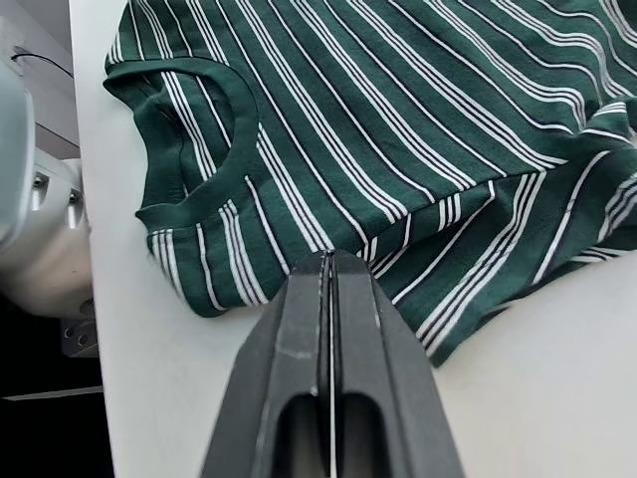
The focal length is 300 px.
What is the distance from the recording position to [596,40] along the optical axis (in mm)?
162

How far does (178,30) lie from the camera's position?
22.2 cm

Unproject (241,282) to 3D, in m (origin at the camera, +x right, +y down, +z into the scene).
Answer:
(-0.038, 0.014, 0.143)

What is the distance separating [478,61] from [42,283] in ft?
0.94

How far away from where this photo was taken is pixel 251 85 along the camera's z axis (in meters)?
0.19

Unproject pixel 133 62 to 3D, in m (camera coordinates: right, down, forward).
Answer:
(-0.136, -0.136, 0.217)

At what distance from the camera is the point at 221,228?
0.519ft

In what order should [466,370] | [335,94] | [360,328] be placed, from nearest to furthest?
[360,328], [466,370], [335,94]

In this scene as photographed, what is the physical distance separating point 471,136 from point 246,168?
0.12m

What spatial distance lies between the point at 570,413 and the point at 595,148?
11.5cm

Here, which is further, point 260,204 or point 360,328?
point 260,204

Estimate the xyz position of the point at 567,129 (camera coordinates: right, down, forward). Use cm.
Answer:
(11.9, -5.9, 14.6)

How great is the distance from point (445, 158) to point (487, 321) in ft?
0.26

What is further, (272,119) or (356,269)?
(272,119)

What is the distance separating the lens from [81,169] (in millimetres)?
208

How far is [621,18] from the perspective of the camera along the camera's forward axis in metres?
0.17

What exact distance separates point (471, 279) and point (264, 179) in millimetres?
115

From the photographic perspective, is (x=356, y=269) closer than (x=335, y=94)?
Yes

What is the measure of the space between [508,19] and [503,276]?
0.16 meters

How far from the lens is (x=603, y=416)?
11.7cm

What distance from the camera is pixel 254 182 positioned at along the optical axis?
16.5 centimetres

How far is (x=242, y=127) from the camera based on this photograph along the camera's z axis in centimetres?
18.0

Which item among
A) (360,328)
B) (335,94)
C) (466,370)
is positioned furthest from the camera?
(335,94)
